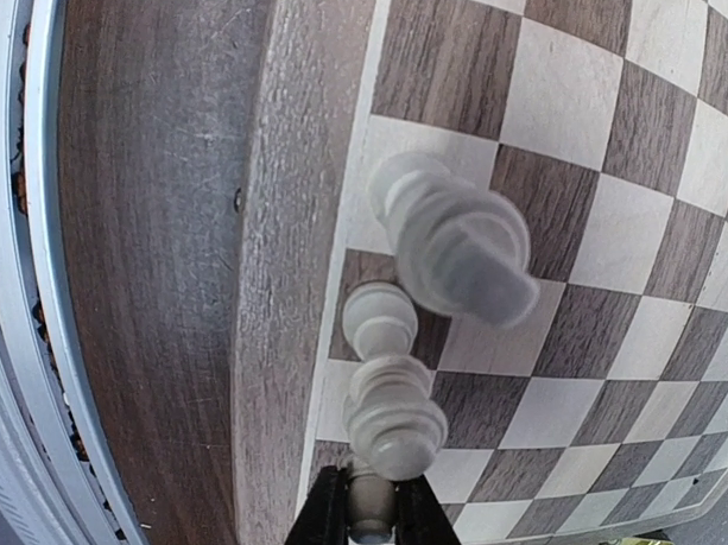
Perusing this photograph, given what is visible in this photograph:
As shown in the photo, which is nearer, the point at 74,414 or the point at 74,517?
the point at 74,414

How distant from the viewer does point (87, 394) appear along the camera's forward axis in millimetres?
136

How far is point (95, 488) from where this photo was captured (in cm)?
16.1

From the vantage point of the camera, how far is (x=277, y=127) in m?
0.08

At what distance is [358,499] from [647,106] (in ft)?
0.39

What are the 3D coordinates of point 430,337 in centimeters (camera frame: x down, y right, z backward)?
(1.7, 1.7, -10.2)

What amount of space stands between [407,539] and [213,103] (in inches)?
4.48

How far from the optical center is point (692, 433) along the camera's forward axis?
0.13m

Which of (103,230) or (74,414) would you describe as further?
(74,414)

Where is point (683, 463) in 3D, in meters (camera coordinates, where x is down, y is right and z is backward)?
(0.094, 0.156, -0.138)

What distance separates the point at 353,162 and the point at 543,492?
142 millimetres

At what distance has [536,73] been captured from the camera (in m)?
0.08

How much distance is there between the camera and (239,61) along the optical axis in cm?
9.6

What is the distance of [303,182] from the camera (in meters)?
0.09

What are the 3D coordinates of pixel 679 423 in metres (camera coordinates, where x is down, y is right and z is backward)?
(0.065, 0.133, -0.126)

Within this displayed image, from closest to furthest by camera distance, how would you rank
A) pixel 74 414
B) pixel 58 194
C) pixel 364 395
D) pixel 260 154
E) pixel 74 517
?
1. pixel 364 395
2. pixel 260 154
3. pixel 58 194
4. pixel 74 414
5. pixel 74 517

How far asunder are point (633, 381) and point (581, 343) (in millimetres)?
34

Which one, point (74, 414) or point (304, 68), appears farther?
point (74, 414)

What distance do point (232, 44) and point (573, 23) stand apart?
0.287 feet

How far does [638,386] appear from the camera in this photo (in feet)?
0.38

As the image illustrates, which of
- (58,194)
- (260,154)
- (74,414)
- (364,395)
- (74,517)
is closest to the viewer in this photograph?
(364,395)

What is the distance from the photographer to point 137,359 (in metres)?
0.13

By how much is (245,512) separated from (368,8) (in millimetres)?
163
